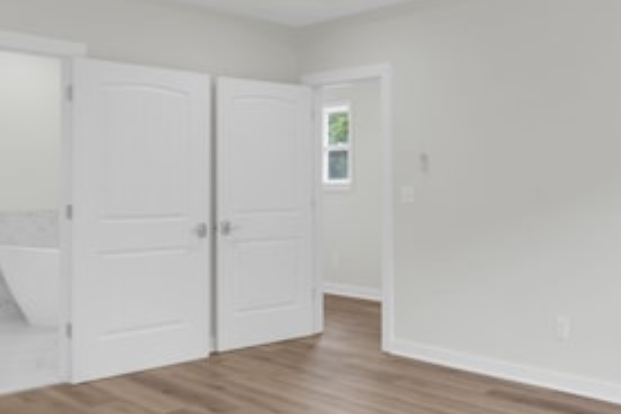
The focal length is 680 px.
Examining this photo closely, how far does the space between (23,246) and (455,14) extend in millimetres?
4686

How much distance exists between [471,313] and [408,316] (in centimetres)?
60

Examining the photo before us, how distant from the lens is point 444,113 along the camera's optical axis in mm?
4768

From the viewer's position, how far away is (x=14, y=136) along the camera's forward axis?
7.08 metres

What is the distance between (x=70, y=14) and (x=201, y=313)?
2248mm

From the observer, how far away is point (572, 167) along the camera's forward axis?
13.0 feet

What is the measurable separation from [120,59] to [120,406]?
2309 millimetres

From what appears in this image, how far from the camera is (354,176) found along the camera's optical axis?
799cm

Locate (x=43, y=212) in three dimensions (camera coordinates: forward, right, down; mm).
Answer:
(7240, -2524, 40)

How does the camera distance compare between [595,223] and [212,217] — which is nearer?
[595,223]

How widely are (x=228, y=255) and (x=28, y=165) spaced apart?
281cm

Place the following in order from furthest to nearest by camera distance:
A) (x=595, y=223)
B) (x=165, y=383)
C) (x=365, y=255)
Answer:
1. (x=365, y=255)
2. (x=165, y=383)
3. (x=595, y=223)

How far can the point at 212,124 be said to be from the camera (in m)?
5.36

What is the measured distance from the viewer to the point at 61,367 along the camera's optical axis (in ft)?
16.0

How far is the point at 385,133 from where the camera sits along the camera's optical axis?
5214 millimetres

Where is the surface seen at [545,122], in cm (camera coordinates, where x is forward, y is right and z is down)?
(410, 149, -53)

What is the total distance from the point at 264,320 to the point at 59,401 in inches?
65.9

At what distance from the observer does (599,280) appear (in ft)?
12.6

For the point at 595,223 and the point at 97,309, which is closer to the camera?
the point at 595,223

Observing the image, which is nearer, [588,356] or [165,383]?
[588,356]

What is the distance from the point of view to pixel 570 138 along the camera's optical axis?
396 centimetres

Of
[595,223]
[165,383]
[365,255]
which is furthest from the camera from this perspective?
[365,255]

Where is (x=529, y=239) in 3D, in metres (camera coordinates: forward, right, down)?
(4.23, 1.42, 0.21)
